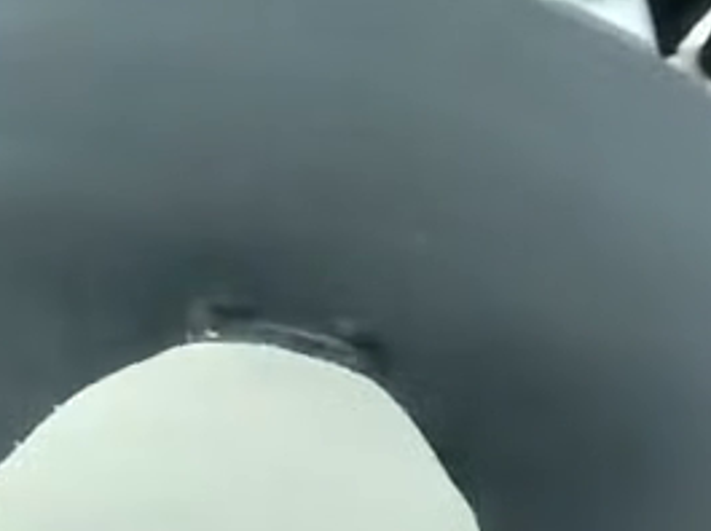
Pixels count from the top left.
Query: distance from the point at 4,76 to the point at 342,1 (centimeters)?
Result: Straight-line distance, the point at 4,76 to the point at 342,1: 10.8 centimetres.
Query: is the point at 449,97 further away than 8 centimetres from cam
Result: Yes
Query: What's the length of the vector from the point at 283,76 to the point at 264,63 (centimeters)?
Result: A straight line from the point at 283,76 to the point at 264,63 would be 0.7 centimetres long.
Query: Compared with the point at 634,258, is the point at 478,502 farther from the camera?
Result: No
Query: Where along the depth axis is the point at 283,76, counting from the camera (centimeters)?
Result: From where the picture was taken, the point at 283,76 is about 15.9 centimetres away.
Query: Tell me which of the point at 342,1 and the point at 4,76 sits nearer to the lens.
Result: Between the point at 342,1 and the point at 4,76, the one closer to the camera is the point at 4,76.
